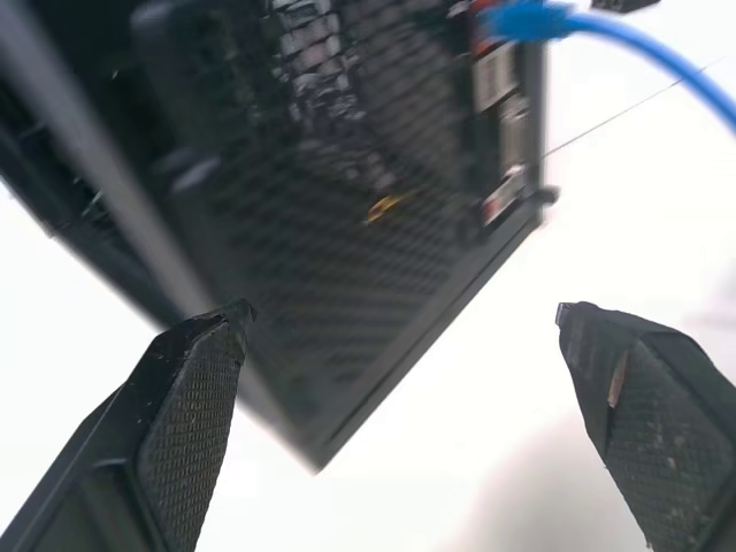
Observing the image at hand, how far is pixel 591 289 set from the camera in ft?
0.73

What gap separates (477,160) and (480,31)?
51 millimetres

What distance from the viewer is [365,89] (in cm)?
13.9

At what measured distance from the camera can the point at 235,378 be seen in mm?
92

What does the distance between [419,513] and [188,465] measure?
117 mm

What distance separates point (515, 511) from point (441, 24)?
0.540ft

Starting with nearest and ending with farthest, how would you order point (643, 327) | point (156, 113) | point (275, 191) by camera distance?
point (643, 327)
point (156, 113)
point (275, 191)

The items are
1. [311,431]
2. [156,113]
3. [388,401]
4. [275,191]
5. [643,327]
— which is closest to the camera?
[643,327]

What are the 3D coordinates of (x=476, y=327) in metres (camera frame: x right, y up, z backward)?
(0.053, -0.024, -0.220)

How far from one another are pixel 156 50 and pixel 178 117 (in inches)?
0.55

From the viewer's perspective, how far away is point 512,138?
0.21m

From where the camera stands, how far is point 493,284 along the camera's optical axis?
9.43 inches

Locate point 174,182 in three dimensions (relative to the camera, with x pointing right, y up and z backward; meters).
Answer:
(-0.045, 0.022, -0.104)

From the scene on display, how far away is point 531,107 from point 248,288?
0.539 ft

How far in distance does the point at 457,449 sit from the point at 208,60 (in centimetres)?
15.4

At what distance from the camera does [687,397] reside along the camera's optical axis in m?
0.06

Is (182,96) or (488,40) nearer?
(182,96)

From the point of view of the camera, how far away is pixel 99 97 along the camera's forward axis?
90mm

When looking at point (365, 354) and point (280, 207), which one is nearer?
point (280, 207)

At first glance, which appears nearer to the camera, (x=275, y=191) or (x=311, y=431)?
(x=275, y=191)

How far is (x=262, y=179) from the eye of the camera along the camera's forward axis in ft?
0.40

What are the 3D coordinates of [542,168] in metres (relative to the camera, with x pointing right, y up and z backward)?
(0.095, 0.060, -0.246)

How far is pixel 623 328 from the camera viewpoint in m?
0.08
